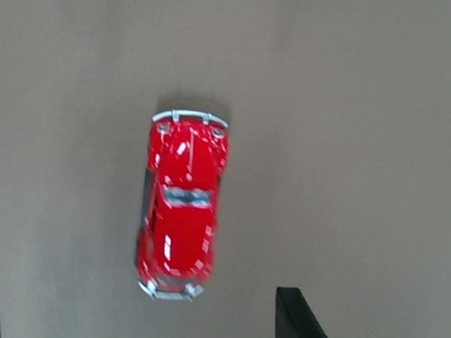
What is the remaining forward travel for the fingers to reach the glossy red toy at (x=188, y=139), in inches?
3.8 in.
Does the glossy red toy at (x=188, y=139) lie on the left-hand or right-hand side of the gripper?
Right.
